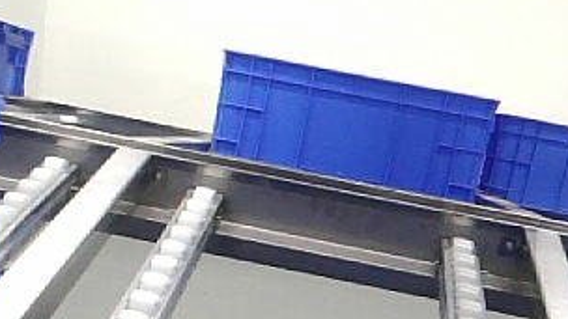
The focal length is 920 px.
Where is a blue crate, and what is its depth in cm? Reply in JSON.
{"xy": [288, 114], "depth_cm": 141.9}
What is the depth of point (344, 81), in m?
1.405
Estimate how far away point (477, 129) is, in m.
1.403
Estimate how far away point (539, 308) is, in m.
0.925
